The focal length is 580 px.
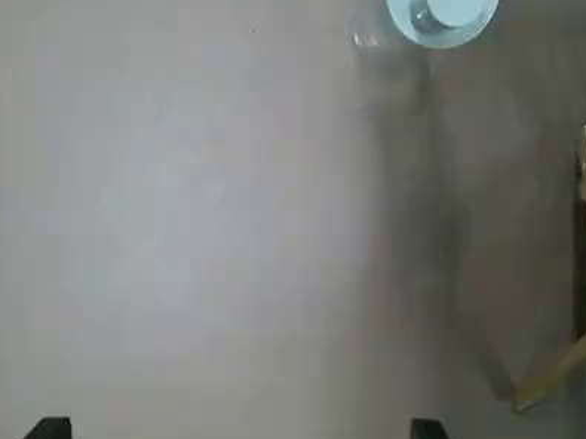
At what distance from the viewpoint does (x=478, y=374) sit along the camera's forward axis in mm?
605

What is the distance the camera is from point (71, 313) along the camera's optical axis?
0.592 metres

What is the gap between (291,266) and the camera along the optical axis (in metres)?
0.578

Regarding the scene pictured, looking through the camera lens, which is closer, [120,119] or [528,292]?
[120,119]

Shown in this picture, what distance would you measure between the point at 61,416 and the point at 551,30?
63.0cm

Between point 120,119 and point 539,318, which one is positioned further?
point 539,318

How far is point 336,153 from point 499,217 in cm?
17.1

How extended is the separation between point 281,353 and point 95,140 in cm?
28.5

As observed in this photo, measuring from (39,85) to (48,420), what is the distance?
0.472m

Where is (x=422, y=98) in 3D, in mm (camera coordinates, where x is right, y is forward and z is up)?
(118, 539, 111)

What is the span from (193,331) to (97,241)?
13.6cm

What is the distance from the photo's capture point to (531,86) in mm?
537

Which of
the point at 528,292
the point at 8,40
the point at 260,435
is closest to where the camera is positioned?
the point at 8,40

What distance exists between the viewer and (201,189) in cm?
55.9

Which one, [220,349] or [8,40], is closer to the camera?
[8,40]

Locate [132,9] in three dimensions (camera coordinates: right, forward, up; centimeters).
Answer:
(-14.4, 51.9, 18.8)

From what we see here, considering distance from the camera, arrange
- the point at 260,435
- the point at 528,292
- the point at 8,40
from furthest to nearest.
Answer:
the point at 260,435
the point at 528,292
the point at 8,40

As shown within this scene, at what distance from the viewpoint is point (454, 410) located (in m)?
0.615

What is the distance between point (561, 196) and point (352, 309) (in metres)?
0.230

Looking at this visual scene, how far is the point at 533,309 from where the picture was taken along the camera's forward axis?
1.927ft

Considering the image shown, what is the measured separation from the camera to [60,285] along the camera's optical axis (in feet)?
1.918

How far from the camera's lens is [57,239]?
0.572 m

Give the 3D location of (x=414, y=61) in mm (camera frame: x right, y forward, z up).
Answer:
(110, 531, 143)
